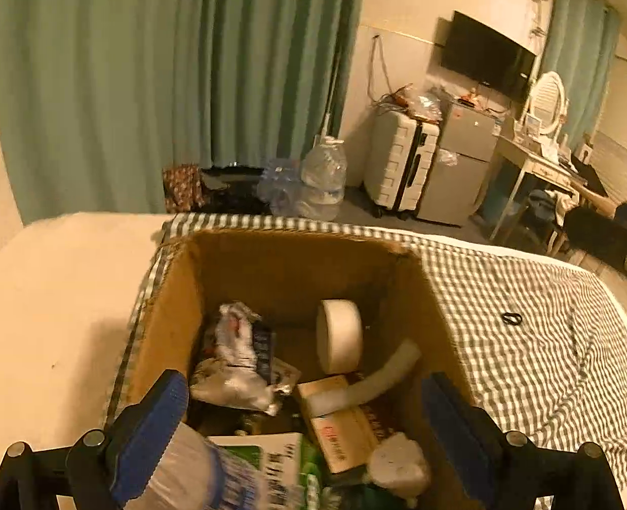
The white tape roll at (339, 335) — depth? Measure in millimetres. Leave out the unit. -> 289
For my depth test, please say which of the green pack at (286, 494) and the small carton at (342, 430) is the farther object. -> small carton
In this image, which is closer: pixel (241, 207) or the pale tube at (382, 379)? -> pale tube at (382, 379)
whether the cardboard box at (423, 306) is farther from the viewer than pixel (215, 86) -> no
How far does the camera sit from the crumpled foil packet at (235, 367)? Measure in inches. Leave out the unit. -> 9.8
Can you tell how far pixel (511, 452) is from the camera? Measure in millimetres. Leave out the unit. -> 59
